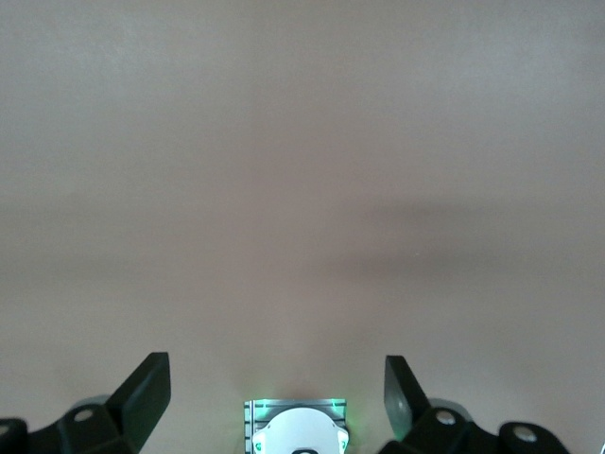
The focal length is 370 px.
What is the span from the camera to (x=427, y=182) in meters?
0.577

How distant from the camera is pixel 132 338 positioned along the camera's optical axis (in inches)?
24.93

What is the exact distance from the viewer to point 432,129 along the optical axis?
552 mm

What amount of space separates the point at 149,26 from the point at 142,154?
174mm

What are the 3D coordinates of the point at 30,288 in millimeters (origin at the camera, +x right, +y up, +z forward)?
(-449, -99, 594)

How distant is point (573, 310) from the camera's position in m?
0.661

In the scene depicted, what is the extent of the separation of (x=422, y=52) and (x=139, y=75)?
0.400 m

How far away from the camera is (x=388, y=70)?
1.714 feet

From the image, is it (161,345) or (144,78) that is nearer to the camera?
(144,78)

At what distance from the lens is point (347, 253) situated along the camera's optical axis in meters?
0.607

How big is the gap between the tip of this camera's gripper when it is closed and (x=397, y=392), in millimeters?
57

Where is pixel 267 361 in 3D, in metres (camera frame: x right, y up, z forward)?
(-0.069, -0.242, 0.663)

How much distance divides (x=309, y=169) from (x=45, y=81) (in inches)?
15.24

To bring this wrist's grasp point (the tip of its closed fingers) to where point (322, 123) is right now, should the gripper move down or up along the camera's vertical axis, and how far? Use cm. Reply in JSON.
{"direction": "up", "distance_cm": 21.4}

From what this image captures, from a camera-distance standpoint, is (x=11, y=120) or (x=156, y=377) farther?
(x=11, y=120)

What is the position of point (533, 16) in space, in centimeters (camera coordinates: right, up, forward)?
(32.3, 29.9, 51.2)

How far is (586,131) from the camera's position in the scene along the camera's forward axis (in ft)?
1.861

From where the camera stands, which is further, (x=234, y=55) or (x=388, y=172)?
(x=388, y=172)

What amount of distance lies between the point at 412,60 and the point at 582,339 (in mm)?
603

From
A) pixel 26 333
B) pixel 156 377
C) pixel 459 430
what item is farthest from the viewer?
pixel 26 333

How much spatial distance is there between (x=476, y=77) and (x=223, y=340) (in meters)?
0.589

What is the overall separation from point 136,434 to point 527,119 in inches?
24.99

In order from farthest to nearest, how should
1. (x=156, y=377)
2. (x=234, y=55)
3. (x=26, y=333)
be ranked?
1. (x=26, y=333)
2. (x=234, y=55)
3. (x=156, y=377)

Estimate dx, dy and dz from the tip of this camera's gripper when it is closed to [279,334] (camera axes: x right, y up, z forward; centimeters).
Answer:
(-3.4, -12.8, 48.4)

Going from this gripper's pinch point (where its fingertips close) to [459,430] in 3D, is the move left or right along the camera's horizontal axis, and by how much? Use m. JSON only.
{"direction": "right", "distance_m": 0.053}

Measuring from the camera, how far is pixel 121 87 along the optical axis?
0.509 metres

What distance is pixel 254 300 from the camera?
0.624 m
